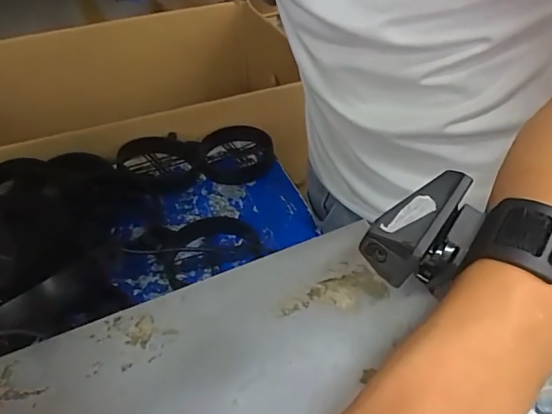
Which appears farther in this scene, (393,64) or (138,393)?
(393,64)

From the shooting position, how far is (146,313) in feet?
0.859

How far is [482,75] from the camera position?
31.2 cm

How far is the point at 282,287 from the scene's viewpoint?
0.267 m

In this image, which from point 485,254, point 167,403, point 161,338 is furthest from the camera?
point 161,338

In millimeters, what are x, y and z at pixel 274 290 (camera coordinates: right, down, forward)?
(-1, 47, 266)

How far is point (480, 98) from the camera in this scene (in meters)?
0.319

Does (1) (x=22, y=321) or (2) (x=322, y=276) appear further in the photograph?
(1) (x=22, y=321)

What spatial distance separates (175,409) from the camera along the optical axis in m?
0.223

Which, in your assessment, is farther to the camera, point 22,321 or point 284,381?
point 22,321

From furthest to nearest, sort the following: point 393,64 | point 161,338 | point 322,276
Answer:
point 393,64 > point 322,276 > point 161,338

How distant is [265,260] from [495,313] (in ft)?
0.450

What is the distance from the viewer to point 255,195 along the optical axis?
57.9 centimetres

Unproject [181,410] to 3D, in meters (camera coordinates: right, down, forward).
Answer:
(-0.044, 0.095, 0.223)

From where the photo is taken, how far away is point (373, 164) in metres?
0.389

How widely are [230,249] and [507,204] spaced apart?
33.8 centimetres

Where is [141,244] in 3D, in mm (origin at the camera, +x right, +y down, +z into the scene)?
(-138, 37, 474)

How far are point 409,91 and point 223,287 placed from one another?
189mm

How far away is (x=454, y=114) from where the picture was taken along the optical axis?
1.067 feet

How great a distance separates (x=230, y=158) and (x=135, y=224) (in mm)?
157

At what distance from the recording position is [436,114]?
326 millimetres

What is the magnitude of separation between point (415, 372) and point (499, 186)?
127mm

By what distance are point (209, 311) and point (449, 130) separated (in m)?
0.209
